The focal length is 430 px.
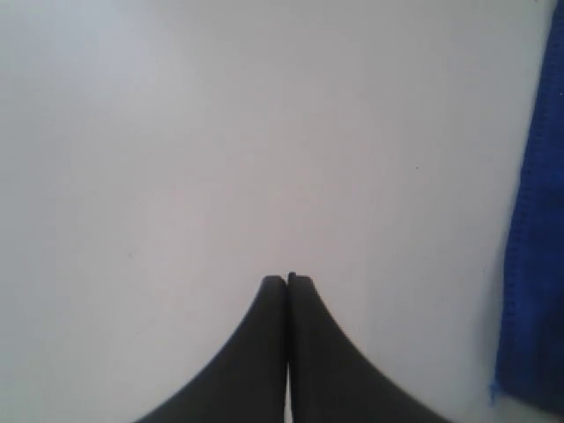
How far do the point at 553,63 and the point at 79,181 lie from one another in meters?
0.29

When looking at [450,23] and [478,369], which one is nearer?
[478,369]

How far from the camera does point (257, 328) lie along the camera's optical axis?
0.287 feet

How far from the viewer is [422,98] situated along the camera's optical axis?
0.854 ft

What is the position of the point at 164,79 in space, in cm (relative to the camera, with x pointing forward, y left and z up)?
(27.3, 7.3, 7.0)

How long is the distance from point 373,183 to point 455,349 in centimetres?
9.5

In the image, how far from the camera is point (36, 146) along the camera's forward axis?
0.867 ft

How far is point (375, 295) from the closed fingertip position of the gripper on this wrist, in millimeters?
124

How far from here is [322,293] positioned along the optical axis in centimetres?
23.3

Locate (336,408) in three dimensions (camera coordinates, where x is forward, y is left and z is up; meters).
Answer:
(0.062, -0.008, -0.031)

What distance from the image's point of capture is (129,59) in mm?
278

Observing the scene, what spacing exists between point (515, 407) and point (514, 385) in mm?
10

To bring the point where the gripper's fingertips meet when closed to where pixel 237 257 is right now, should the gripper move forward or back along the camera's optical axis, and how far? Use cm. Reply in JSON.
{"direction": "forward", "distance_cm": 12.1}

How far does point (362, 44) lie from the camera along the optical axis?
10.75 inches

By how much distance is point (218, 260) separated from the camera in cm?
24.1

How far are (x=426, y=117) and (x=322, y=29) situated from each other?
87 mm

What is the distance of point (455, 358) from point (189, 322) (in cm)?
13.8

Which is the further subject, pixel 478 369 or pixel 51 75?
pixel 51 75

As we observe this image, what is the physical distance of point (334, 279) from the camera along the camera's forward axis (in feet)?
0.77

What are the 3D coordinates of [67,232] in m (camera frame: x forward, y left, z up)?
(0.249, 0.121, -0.023)

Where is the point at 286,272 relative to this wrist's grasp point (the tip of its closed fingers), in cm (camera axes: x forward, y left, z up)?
(11.7, -0.2, -1.2)

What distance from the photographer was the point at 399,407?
0.203ft

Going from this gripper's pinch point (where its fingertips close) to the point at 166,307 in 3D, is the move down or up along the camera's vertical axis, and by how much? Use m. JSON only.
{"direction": "down", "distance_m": 0.031}

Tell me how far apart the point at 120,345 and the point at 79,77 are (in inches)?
6.50
